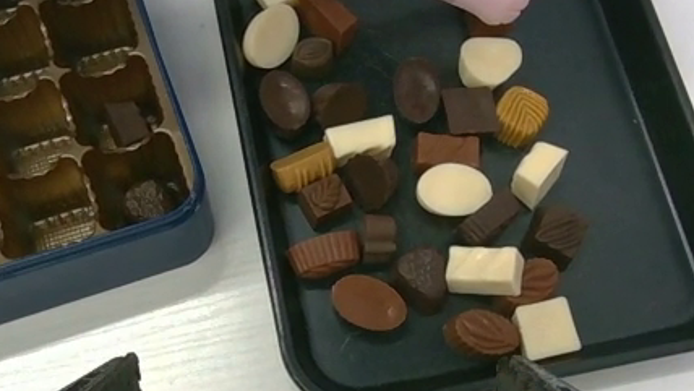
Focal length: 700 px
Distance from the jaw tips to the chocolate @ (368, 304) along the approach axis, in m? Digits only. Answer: 0.127
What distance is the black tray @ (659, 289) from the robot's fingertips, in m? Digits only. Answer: 0.283
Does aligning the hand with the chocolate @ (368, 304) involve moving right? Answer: yep
